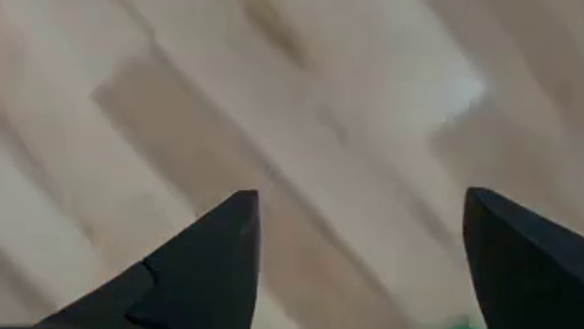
Can you measure the spot at pixel <0, 2> to the spot at pixel <334, 165>?
A) 8 cm B) 15 cm C) 29 cm

B)

For the spot at pixel <418, 244> and the spot at pixel <88, 302>, whose distance to the camera is larger?
A) the spot at pixel <418, 244> B) the spot at pixel <88, 302>

A)

What is the depth value of the spot at pixel <334, 165>?
A) 23 cm B) 12 cm C) 7 cm D) 4 cm

A)

Figure out whether the spot at pixel <562, 312> or the spot at pixel <17, 60> is nearer the camera.
A) the spot at pixel <17, 60> B) the spot at pixel <562, 312>

B)

What's the distance between the spot at pixel <12, 47> and the spot at pixel <562, 312>?
A) 48 cm B) 11 cm C) 98 cm D) 23 cm

D)

What depth does the camera see the spot at pixel <12, 47> at?
A) 23 cm B) 13 cm

A)

What's the depth to the spot at pixel <0, 2>?
A) 15 cm B) 23 cm C) 35 cm D) 53 cm

B)

